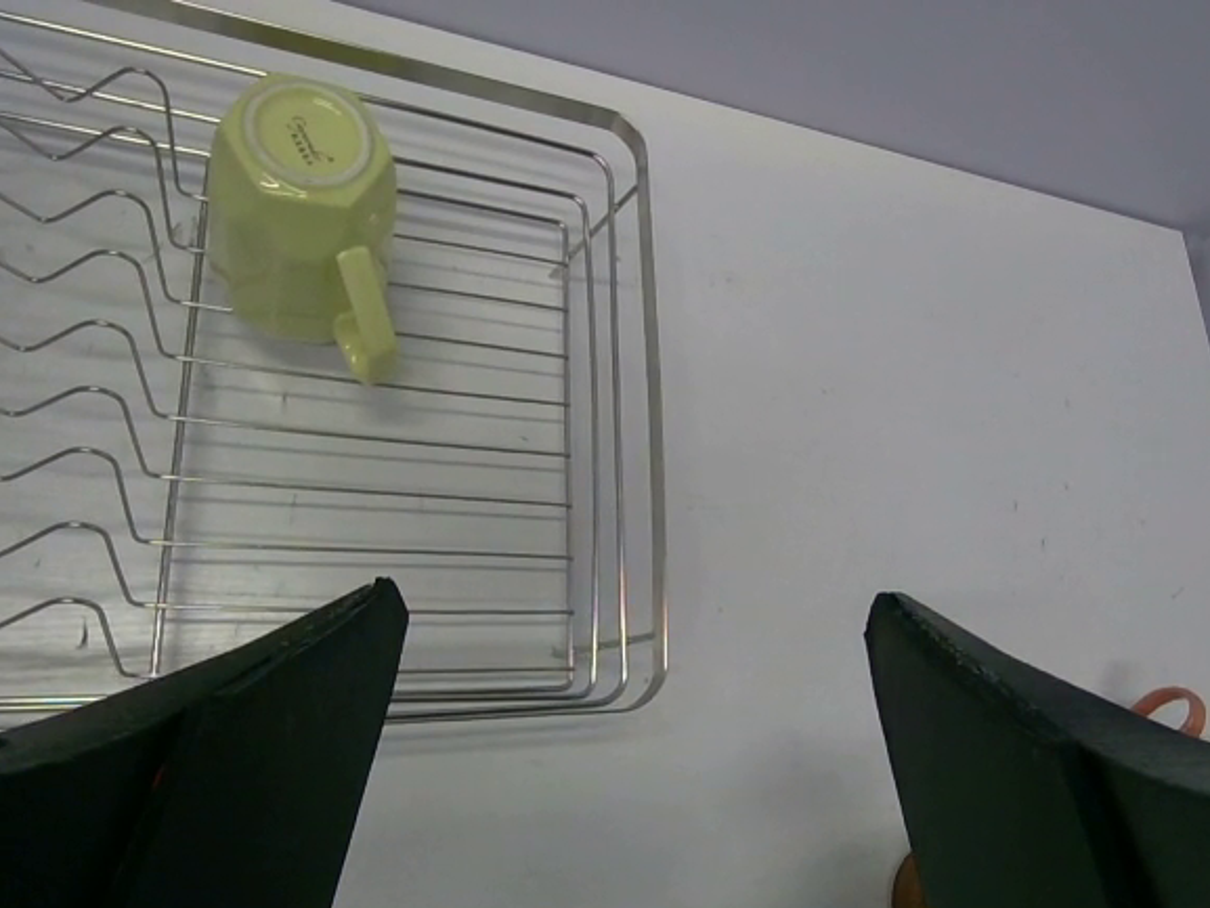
### The mug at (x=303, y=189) narrower than 10 cm? Format: JSON
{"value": true}

### If the rack at (x=204, y=481) were slid to the mug, which way would it move in the image, down or up? Format: JSON
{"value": "up"}

### Must the mug go left or right to be in the horizontal centre of the picture? Format: JSON
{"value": "right"}

